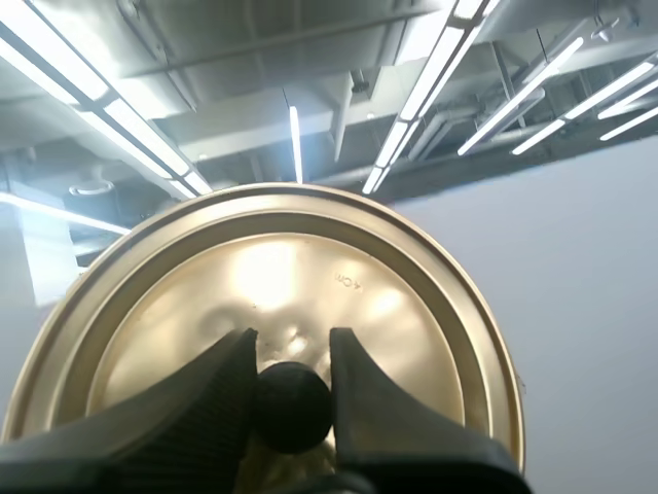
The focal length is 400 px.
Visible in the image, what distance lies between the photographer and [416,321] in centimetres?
15.3

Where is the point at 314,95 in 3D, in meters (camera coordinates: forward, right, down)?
(3.732, -0.208, -1.408)

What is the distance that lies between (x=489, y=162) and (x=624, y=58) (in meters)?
1.83

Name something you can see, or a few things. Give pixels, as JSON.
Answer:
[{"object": "lid", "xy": [411, 340]}]

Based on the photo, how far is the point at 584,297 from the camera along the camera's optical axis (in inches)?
19.19

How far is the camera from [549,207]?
498 millimetres

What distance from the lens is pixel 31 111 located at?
2.08m

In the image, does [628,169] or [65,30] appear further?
[65,30]

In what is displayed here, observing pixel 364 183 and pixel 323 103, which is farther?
pixel 364 183

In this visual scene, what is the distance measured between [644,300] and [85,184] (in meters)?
4.04

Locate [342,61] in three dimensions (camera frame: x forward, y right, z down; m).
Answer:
(2.434, 0.040, -1.128)

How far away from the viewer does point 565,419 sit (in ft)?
1.55

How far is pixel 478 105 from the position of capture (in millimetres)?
4765

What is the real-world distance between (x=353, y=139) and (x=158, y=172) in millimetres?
2667

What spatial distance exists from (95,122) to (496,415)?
7.923 ft

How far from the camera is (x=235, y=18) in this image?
72.19 inches

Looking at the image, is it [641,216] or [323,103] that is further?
[323,103]

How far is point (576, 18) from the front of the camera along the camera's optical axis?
264.8 centimetres
